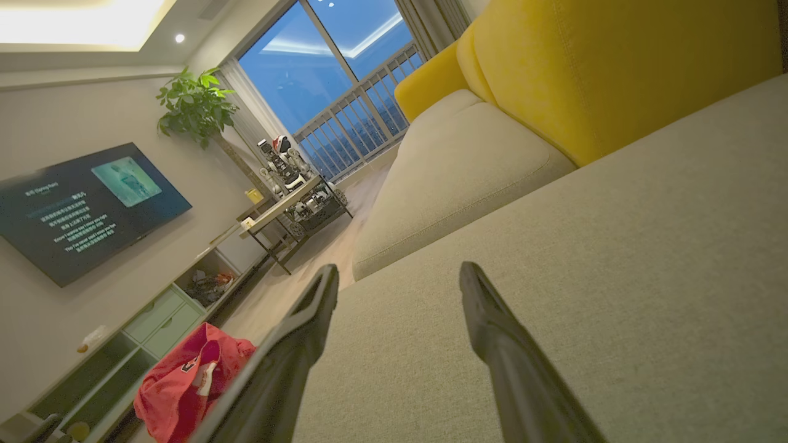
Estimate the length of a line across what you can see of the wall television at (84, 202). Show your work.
Real size ≈ 72.2 cm
Edges: (60, 163), (116, 254)
Apparent size = sqrt((116 - 60)^2 + (254 - 163)^2) = 107 px
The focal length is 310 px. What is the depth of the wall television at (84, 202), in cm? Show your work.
Depth = focal length * real size / apparent size = 310 * 72.2 / 107 = 209.2 cm
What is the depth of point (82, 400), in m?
1.531
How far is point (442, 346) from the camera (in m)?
0.287
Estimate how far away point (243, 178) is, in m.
3.408
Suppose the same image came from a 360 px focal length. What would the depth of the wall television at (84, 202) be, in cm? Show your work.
Depth = focal length * real size / apparent size = 360 * 72.2 / 107 = 242.9 cm
